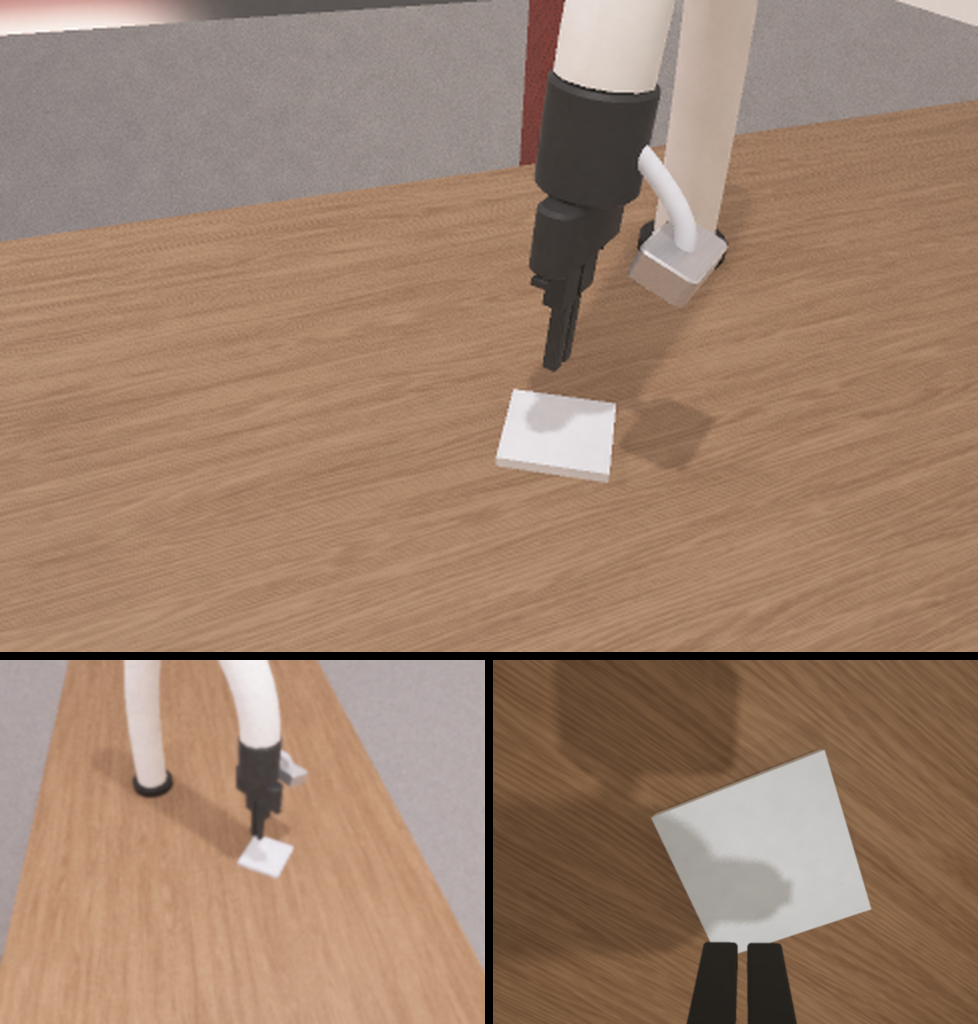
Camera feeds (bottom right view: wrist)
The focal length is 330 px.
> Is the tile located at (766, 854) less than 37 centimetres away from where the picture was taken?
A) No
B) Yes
B)
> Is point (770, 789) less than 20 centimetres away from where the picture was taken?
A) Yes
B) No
A)
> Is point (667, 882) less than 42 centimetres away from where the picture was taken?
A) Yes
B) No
A)
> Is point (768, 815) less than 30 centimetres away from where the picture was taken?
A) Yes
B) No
A)
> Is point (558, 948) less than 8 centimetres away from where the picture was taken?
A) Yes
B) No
B)
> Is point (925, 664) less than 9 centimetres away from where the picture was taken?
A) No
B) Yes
A)
